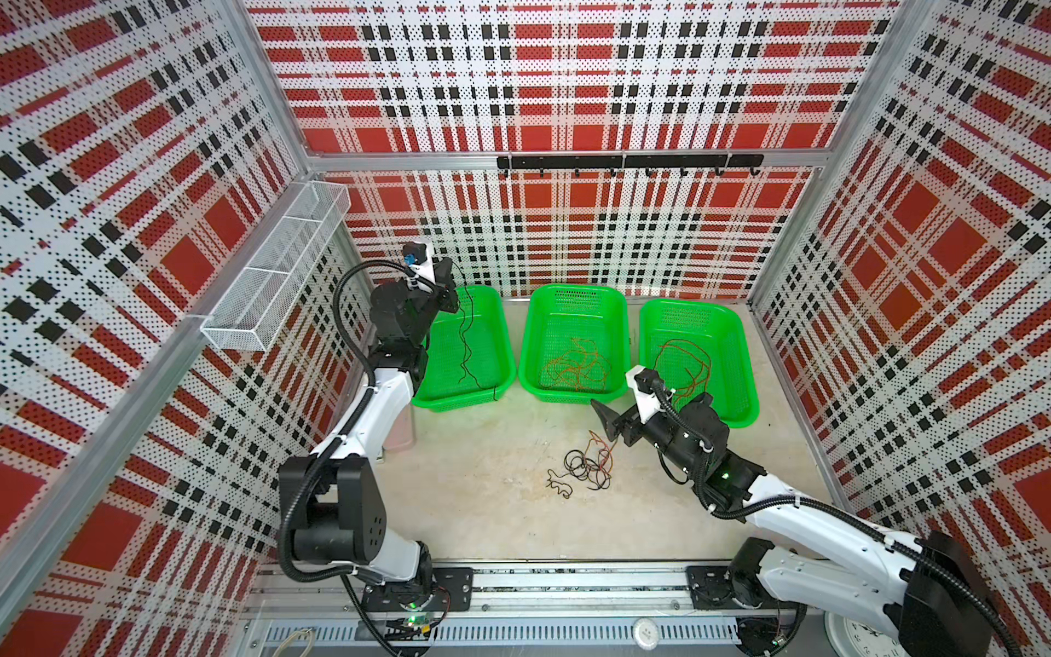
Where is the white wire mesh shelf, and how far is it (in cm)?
(287, 255), 79.8 cm
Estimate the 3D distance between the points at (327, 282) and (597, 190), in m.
0.727
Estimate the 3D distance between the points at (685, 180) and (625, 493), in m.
0.747
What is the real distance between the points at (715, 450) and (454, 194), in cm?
82.8
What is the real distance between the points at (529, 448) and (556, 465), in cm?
7.5
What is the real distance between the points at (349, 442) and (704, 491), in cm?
48.3
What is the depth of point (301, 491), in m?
0.429
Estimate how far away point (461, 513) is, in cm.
84.6
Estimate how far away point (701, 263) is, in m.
1.190
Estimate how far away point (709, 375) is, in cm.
105.3
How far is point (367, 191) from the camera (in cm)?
98.5
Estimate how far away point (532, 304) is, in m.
1.108
